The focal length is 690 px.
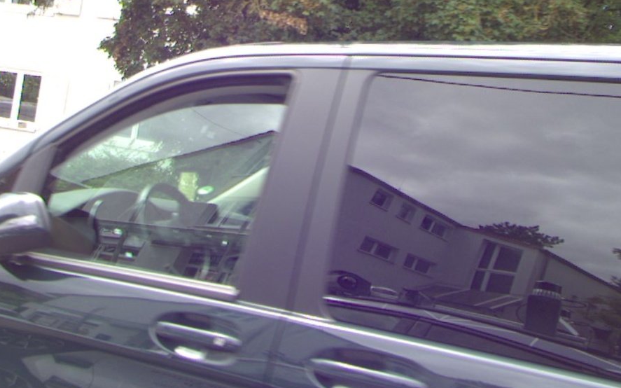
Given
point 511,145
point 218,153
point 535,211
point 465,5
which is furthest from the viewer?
point 465,5

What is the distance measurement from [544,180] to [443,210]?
0.71ft

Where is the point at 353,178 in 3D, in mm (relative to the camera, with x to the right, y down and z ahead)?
(102, -39, 1691)

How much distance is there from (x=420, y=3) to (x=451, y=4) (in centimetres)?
29

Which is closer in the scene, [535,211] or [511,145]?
[511,145]

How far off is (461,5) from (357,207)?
4.58 meters

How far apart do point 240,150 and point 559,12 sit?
400 cm

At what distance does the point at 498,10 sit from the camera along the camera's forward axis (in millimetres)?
5891

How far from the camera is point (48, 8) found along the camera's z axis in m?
7.65

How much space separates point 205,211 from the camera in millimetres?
3588

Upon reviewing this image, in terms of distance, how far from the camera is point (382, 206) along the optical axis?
1.59 metres

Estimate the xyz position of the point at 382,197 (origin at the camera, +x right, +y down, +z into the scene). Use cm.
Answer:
(16, 1, 158)

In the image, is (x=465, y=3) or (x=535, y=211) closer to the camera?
(x=535, y=211)

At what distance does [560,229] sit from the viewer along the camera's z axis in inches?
53.8

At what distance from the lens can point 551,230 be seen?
140cm

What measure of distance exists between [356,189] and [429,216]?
179mm

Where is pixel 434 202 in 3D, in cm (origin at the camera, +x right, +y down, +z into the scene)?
(25, 1, 148)

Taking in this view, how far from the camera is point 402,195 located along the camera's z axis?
1.50 metres

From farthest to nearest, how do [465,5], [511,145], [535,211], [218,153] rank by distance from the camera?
[465,5]
[218,153]
[535,211]
[511,145]

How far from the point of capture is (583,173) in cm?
144

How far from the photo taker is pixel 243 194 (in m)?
3.44

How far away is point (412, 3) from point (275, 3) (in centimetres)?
120
